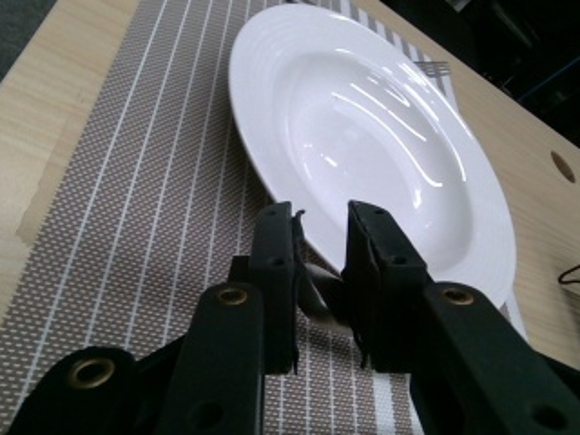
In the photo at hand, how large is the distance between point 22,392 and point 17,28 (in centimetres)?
104.2

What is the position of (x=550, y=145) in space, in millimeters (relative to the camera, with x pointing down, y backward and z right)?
(-96, -527, 349)

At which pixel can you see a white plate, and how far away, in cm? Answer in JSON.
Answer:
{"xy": [376, 136], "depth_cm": 27.5}

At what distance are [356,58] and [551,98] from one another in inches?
102.21

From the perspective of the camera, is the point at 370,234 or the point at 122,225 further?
the point at 122,225

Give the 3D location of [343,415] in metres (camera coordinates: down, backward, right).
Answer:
(0.086, -0.169, 0.023)

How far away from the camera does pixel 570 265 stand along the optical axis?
377mm

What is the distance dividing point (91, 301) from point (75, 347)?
0.052ft

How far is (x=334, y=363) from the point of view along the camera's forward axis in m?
0.18

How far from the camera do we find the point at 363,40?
27.1 cm

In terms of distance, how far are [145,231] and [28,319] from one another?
2.01 inches

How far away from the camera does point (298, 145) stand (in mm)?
225

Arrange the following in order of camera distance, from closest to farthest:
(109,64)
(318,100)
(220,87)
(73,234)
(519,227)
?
(73,234) < (109,64) < (220,87) < (318,100) < (519,227)

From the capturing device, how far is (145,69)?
0.20 meters

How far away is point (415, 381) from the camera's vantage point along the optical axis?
0.08m

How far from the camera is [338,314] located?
0.308 ft

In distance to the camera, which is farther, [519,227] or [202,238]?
[519,227]

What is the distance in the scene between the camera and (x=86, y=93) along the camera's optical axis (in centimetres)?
17.2

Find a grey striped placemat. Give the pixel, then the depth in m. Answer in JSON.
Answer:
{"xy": [129, 225], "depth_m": 0.156}
